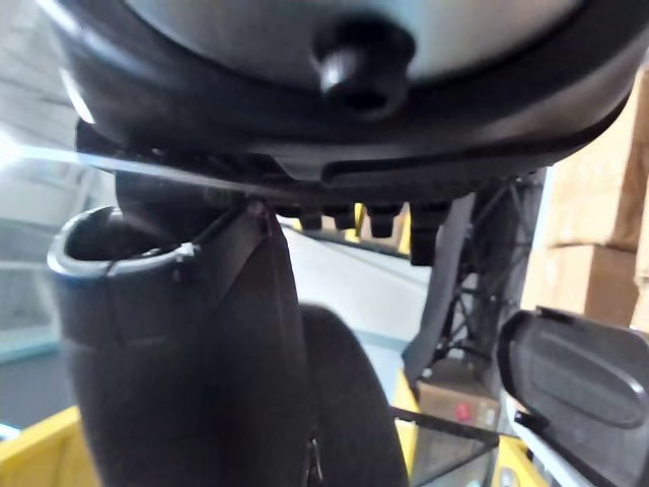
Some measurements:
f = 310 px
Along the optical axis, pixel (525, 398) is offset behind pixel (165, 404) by 10.9 in.
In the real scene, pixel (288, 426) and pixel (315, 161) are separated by 2.3 in, point to point.
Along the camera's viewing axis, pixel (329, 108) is 2.0 in out.
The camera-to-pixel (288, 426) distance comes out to 2.7 in.
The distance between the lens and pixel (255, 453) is 2.5 in.
